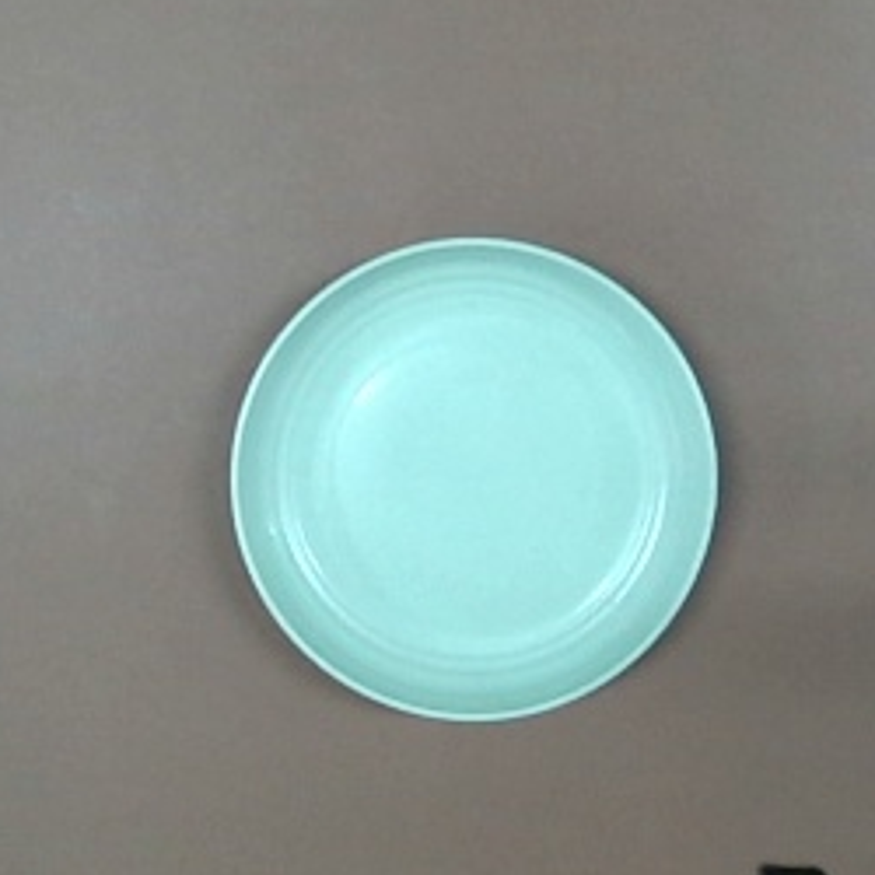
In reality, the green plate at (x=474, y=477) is 20 cm wide.
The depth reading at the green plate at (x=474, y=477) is 58 cm.
